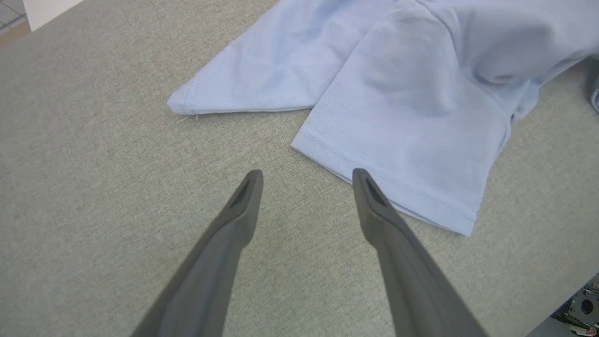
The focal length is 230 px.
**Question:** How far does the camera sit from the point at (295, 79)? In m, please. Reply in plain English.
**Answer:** Depth: 0.175 meters.

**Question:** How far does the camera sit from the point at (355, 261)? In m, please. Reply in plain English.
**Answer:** Depth: 0.164 meters.

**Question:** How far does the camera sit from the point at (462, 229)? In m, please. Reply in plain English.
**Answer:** Depth: 0.164 meters.

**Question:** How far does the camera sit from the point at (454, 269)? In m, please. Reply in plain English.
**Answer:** Depth: 0.168 meters.

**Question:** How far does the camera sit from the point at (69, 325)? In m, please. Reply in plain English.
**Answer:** Depth: 0.157 meters.

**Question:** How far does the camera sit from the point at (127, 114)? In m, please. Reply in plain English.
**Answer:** Depth: 0.180 meters.

